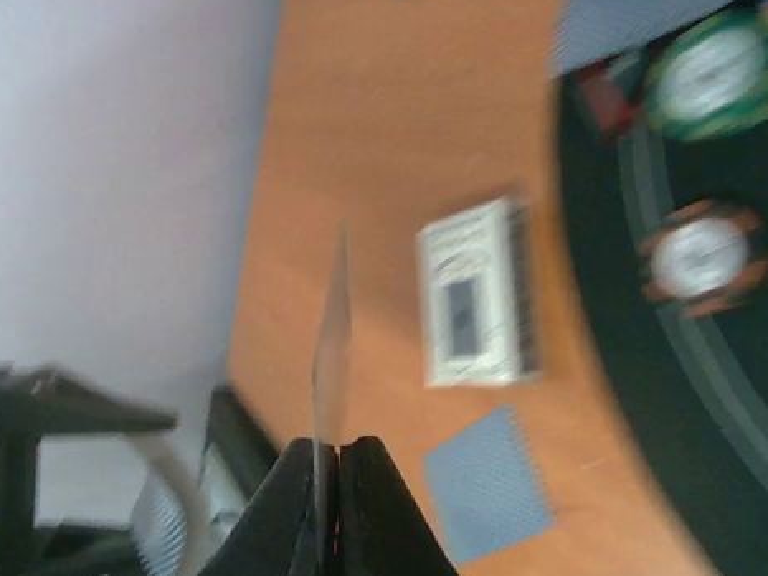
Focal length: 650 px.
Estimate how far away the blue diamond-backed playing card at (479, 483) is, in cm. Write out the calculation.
Physical size ≈ 6.1 cm
Endpoints: (461, 433), (504, 547)
Size in pixels = sqrt((504 - 461)^2 + (547 - 433)^2) = 122 px
Depth = focal length * physical size / size in pixels = 650 * 6.1 / 122 = 32.5 cm
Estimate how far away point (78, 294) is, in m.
0.671
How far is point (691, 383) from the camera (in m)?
0.241
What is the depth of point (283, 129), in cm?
61.7
